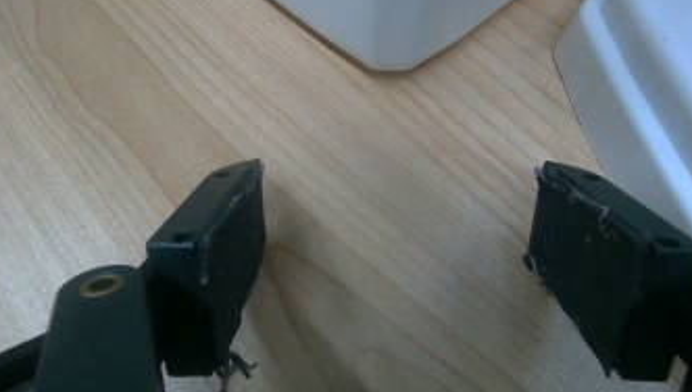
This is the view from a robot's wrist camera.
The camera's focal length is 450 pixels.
Could you estimate how far the spot at (x=174, y=178) is from the camera? Use inches.
4.6 in.
Which is closer to where the photo was taken from, the spot at (x=578, y=365) or the spot at (x=526, y=90)?
The spot at (x=578, y=365).
Let me know the depth of the spot at (x=495, y=215). Use inches.
4.4 in.
What is the depth value of the spot at (x=101, y=201)? Use inches.
4.5 in.
what is distance of the spot at (x=338, y=134) to the camera
Use inches.
4.8 in.
